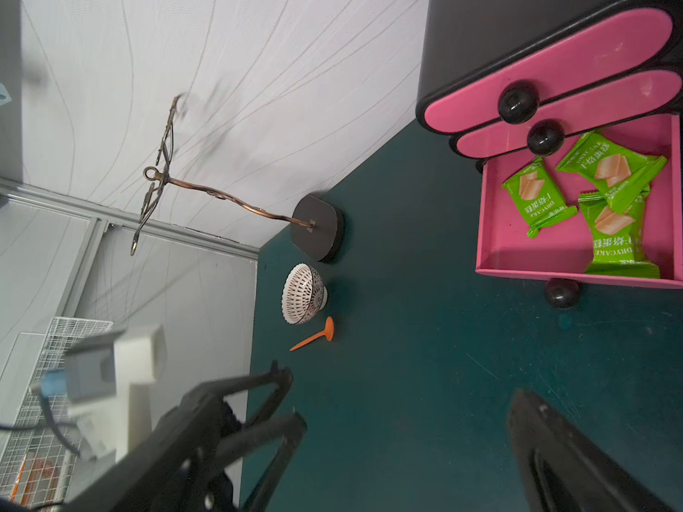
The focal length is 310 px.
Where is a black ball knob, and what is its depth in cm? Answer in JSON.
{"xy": [518, 101], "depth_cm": 24.5}
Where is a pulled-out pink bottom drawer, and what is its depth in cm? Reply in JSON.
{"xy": [558, 254], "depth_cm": 33.5}
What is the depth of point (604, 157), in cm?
30.3
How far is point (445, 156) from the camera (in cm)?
49.8
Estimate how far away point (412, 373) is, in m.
0.430
